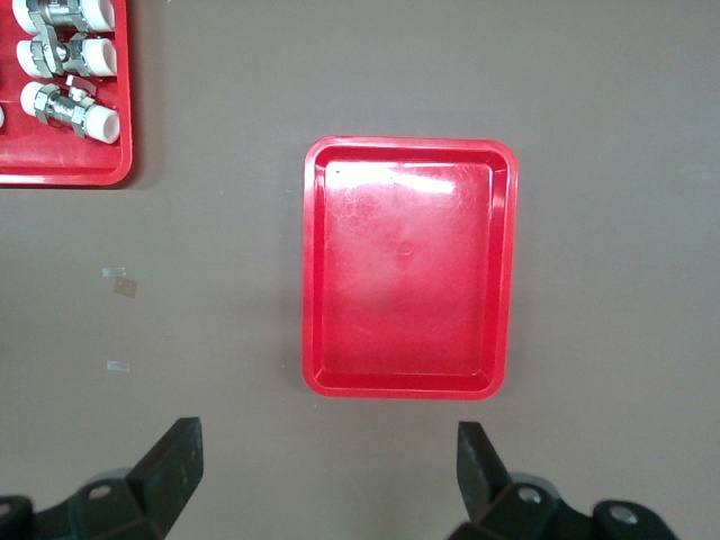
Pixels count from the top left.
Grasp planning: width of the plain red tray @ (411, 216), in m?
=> 0.263 m.
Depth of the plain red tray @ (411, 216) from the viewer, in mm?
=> 570 mm.
